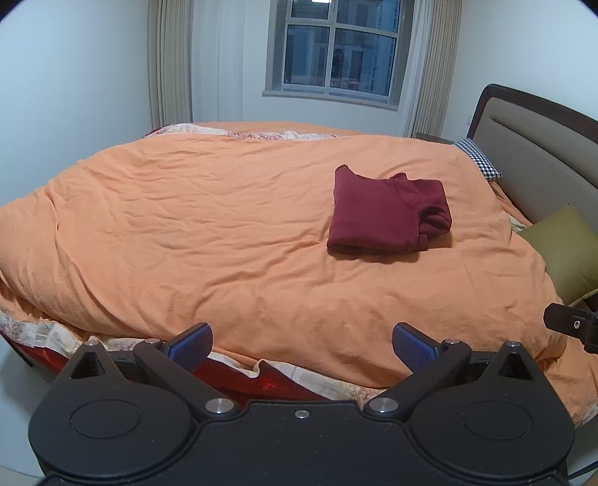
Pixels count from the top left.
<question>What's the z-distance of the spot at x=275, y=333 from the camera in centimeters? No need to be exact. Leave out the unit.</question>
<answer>40</answer>
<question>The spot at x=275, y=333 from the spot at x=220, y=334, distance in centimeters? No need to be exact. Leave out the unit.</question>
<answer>9</answer>
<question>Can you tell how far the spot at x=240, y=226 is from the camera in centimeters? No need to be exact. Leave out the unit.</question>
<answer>61</answer>
